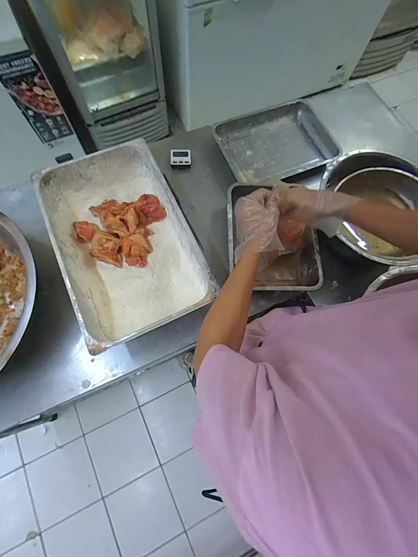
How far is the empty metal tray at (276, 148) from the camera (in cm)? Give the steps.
Endpoints: (225, 160), (328, 131)
Physical span ≈ 38.1 cm
Span in pixels = √((328 − 225)² + (160 − 131)²) = 107 px
Focal length ≈ 270 px
Distance = focal length × physical span ÷ span in pixels = 270 × 38.1 ÷ 107 = 96.1 cm
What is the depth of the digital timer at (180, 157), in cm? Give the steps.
Endpoints: (170, 158), (191, 158)
Physical span ≈ 7.5 cm
Span in pixels = 191 − 170 = 21 px
Distance = focal length × physical span ÷ span in pixels = 270 × 7.5 ÷ 21 = 96.4 cm
